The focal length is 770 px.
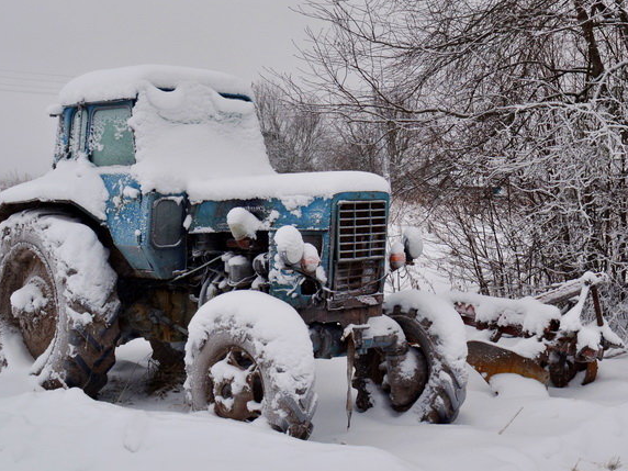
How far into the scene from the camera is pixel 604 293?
716 cm

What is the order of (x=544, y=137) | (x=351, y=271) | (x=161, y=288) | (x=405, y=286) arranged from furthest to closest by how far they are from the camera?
1. (x=405, y=286)
2. (x=544, y=137)
3. (x=161, y=288)
4. (x=351, y=271)

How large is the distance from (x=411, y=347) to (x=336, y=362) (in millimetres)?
1281

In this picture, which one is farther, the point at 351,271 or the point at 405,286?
the point at 405,286

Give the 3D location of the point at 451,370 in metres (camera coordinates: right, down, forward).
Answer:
(0.82, 0.80, 4.60)

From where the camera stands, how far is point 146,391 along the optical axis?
5597 mm

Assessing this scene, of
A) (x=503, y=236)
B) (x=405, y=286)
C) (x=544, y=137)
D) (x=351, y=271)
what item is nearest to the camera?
(x=351, y=271)

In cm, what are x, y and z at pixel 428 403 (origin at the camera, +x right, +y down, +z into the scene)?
(69, 100, 466)

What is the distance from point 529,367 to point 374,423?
53.6 inches

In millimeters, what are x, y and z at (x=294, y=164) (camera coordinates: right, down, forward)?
(-243, -959, 10479)

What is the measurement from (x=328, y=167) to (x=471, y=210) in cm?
217

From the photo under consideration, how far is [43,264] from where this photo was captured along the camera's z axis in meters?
5.53

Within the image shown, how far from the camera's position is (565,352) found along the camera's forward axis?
537cm

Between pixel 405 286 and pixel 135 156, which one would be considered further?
pixel 405 286

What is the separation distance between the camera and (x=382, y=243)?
14.9ft

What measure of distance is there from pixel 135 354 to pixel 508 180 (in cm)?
367

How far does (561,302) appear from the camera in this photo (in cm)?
598

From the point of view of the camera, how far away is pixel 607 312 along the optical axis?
7.10 meters

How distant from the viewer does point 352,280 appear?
14.8 feet

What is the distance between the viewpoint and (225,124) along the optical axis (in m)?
5.37

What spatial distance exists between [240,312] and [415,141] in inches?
162

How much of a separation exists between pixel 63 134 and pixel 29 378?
5.57 feet

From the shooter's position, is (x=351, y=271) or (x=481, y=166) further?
(x=481, y=166)
